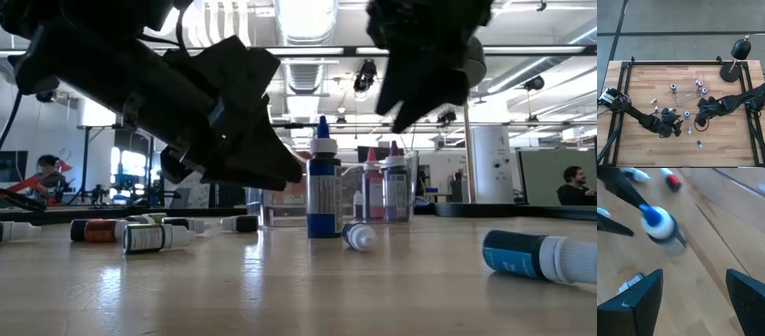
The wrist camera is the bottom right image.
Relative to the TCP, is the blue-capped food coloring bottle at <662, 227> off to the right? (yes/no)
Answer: no
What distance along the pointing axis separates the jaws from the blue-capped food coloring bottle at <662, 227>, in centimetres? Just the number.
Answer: 4.4
